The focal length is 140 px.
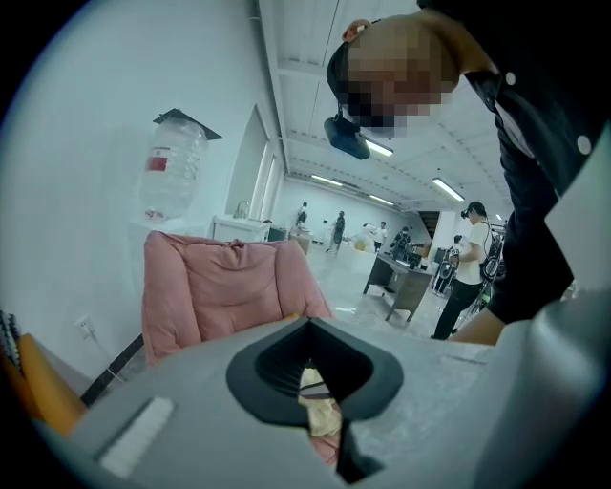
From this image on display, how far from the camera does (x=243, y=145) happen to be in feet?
5.599

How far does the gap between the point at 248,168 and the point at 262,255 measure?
218.3 cm

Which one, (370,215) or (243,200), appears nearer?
(243,200)

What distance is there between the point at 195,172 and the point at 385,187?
515.4 cm

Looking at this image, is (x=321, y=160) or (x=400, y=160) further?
(x=321, y=160)

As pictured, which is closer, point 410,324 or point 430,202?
point 410,324

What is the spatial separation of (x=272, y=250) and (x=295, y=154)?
411.8 cm

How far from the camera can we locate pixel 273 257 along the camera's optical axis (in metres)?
0.646

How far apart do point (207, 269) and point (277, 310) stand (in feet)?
1.080

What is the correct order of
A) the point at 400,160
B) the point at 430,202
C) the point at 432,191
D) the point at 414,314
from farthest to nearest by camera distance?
1. the point at 430,202
2. the point at 432,191
3. the point at 400,160
4. the point at 414,314

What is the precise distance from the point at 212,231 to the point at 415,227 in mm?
5920

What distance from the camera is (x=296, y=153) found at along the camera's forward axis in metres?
3.704

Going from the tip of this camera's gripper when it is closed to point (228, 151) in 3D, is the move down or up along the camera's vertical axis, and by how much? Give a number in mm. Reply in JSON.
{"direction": "up", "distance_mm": 1023}

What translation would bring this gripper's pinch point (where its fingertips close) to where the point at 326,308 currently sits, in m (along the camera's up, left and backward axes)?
(-0.228, -0.082, -0.498)

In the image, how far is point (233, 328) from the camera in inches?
17.83

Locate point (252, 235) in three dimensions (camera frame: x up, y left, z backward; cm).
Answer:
(10.7, 56.5, -145.4)

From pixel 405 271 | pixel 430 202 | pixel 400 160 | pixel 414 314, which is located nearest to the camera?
pixel 405 271

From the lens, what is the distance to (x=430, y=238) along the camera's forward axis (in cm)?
455.0

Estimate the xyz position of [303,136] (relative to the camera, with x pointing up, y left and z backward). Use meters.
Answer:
(2.503, 0.082, -2.838)

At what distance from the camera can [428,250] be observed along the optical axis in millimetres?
4392

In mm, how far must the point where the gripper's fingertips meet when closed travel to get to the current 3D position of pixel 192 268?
470

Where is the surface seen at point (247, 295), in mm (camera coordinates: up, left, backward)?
(-195, 230, -526)

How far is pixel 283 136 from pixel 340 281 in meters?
3.298

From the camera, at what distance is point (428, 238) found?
4.591m

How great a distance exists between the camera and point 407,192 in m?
4.036

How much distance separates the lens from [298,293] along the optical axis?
1.994 feet

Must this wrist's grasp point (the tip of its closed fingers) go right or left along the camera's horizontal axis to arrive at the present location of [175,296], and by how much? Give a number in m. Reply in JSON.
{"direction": "left", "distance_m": 0.362}
